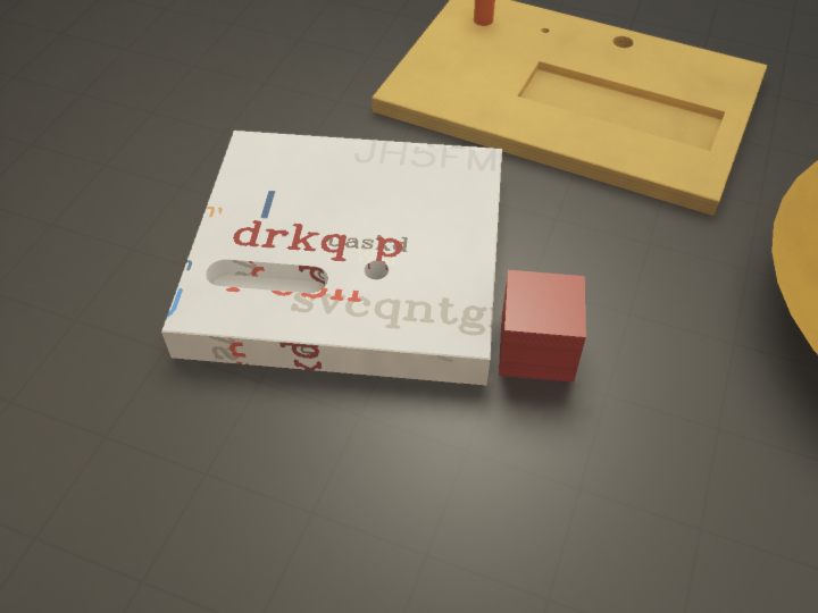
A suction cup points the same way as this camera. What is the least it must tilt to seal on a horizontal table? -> about 39 deg
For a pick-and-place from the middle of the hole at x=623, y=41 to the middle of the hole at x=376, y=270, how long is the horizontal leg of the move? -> about 0.213 meters
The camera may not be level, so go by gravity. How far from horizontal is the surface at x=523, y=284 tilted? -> about 0 deg
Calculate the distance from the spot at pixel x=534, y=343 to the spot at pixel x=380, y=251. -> about 0.078 meters
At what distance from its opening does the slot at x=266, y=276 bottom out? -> about 0.010 meters
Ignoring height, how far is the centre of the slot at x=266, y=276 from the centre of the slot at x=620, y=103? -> about 0.202 meters
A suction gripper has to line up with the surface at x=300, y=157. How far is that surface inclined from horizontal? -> about 0 deg
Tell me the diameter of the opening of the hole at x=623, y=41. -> about 0.011 meters
